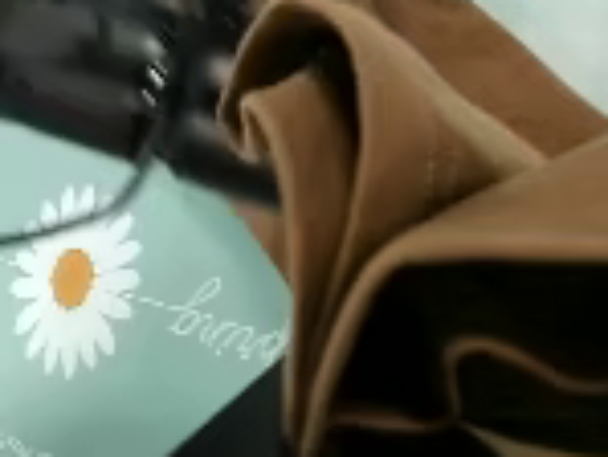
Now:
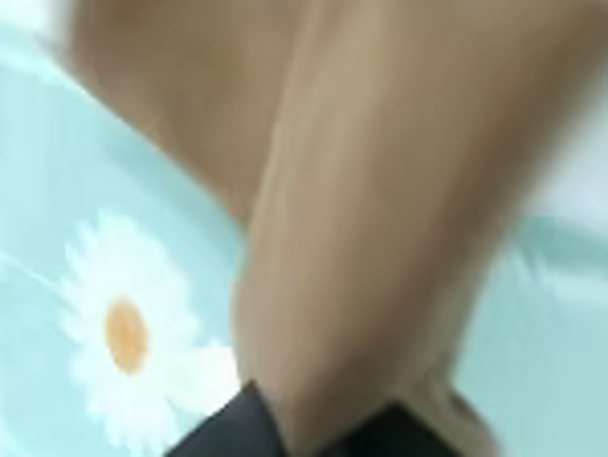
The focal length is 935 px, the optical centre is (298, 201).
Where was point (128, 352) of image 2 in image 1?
[70, 281]
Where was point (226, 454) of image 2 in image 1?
on the gripper
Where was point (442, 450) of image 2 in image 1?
on the gripper
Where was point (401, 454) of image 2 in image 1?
on the gripper
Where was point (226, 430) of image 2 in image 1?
on the gripper
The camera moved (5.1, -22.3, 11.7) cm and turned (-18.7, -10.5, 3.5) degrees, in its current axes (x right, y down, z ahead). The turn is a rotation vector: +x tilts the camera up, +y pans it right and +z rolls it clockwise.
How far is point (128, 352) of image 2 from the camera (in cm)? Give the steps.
In image 1: (70, 281)
Lens distortion: small
Without the rotation = (70, 281) rotated by (18.7, 10.5, -3.5) degrees = (240, -19)
Shift in y = -19 - 352 = -371 px
Pixels from centre = -19 - 201 = -220 px
Depth = (focal length × move down - pixels from centre × move ahead) / shift = (935 × (-22.3) - (-220) × 11.7) / (-371) = (-20850.5 - (-2574)) / (-371) = -18276.5 / (-371) = 49.3 cm
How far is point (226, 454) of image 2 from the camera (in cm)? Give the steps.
In image 1: it moves with the camera, so can't triangulate
Depth by eye ≈ 14.2 cm
